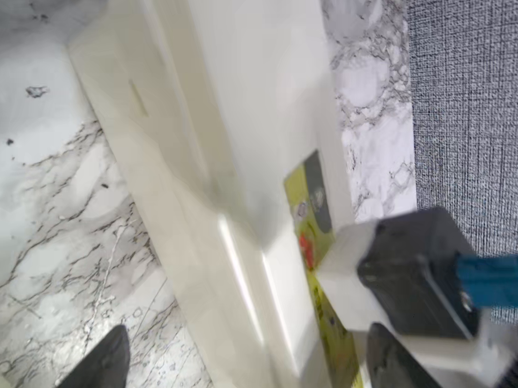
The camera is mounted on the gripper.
Question: What's the planar correction from the current tool axis to the yellow label? Roughly is fine.
Answer: Move 3 centimetres right and 2 centimetres up to align with the yellow label.

Question: How far should I advance the hand so its fingertips are level with the yellow label? Roughly is fine.
Answer: About 6 centimetres along the axis.

